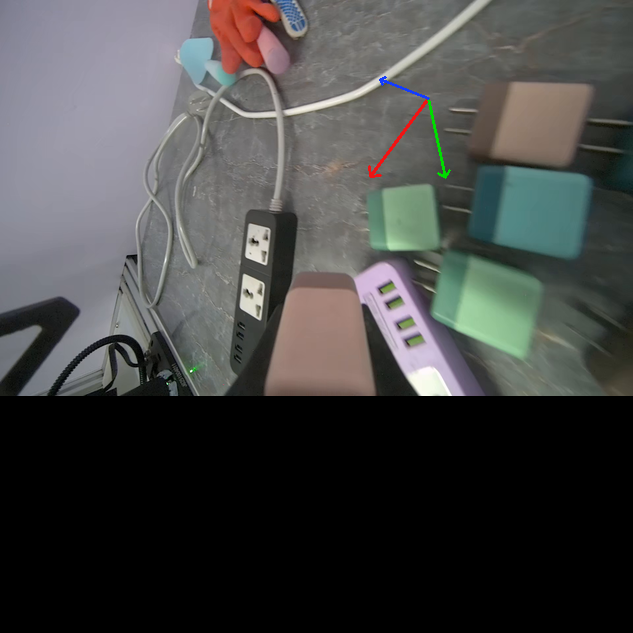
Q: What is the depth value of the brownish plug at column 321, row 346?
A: around 2.3 in
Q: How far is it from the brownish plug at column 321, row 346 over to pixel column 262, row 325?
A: around 7.3 in
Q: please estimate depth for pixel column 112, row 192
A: around 18.9 in
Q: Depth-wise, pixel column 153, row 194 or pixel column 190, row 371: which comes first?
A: pixel column 190, row 371
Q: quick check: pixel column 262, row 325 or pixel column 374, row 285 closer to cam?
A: pixel column 374, row 285
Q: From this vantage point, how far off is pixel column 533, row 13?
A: around 5.6 in
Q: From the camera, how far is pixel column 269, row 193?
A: around 10.6 in
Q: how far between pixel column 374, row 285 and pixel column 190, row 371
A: around 13.9 in
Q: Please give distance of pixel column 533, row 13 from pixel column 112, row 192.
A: around 26.9 in
